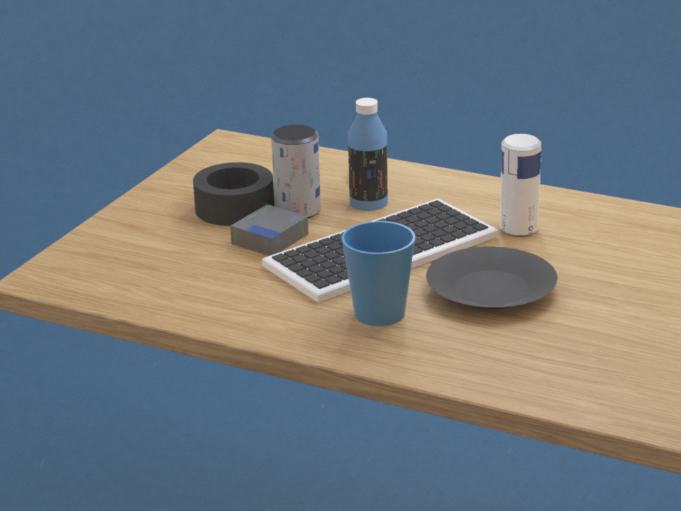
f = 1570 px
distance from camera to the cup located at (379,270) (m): 1.89
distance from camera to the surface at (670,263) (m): 2.07
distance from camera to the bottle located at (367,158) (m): 2.20
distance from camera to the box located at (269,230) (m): 2.12
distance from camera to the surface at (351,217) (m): 2.22
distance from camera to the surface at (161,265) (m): 2.11
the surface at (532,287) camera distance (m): 2.01
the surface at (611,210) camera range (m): 2.22
